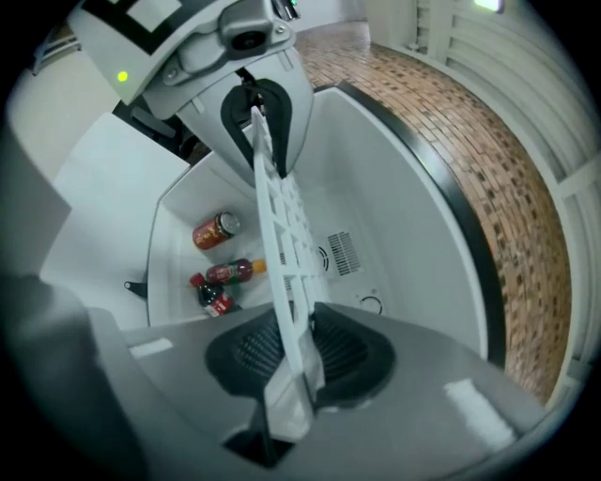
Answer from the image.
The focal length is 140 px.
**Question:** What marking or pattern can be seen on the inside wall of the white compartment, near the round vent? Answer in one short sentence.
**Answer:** There is a patch of narrow, dark parallel vent slots.

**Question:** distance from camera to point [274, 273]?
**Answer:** 0.090 m.

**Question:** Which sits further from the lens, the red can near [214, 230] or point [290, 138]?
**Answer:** The red can near [214, 230].

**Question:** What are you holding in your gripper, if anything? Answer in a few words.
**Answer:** A white plastic grid-like rack

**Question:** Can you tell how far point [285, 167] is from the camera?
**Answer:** 0.129 m.

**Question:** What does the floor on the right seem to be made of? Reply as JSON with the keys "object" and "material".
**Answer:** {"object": "floor", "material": "brick"}

